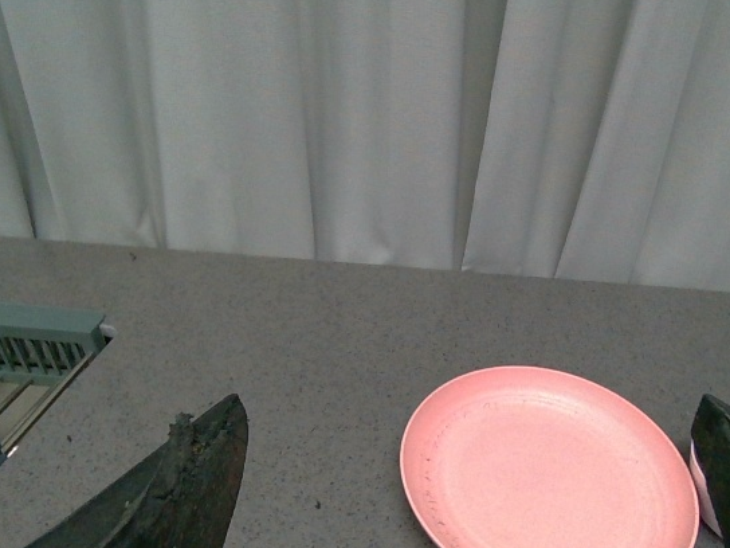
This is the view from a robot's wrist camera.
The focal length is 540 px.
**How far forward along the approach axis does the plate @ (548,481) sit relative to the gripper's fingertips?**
The plate @ (548,481) is 22.3 cm ahead.

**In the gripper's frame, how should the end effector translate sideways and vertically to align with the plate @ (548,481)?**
It's 9.6 cm to the right and 26.2 cm down.

